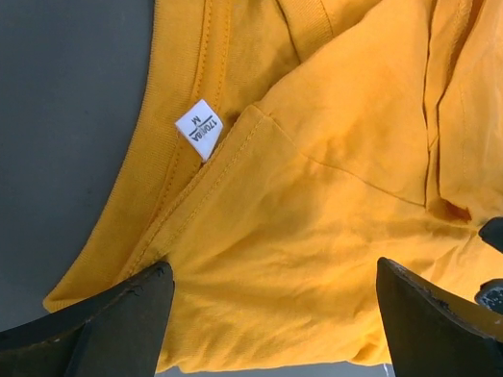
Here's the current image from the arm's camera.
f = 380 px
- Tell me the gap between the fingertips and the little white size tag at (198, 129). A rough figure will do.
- 6 centimetres
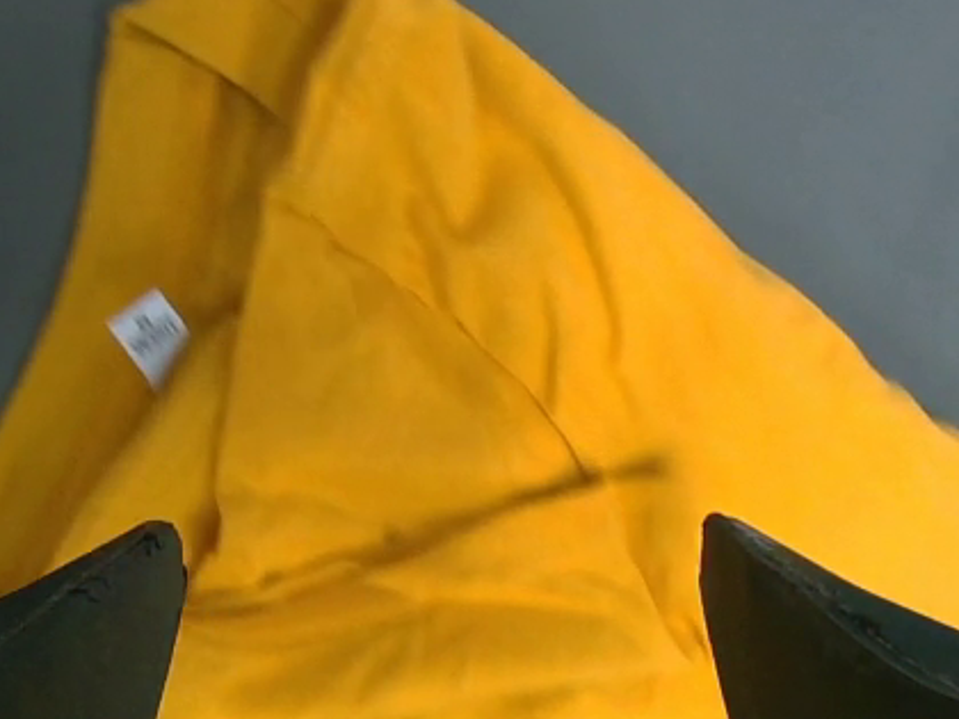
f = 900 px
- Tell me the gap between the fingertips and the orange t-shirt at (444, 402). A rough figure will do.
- 8 centimetres
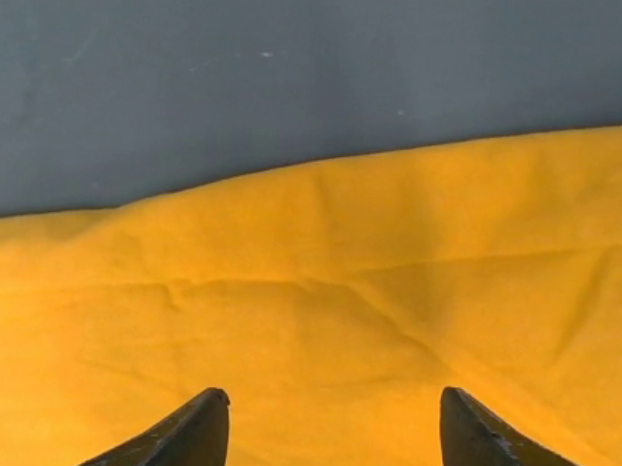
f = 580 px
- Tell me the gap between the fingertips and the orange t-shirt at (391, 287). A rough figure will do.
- 7 centimetres
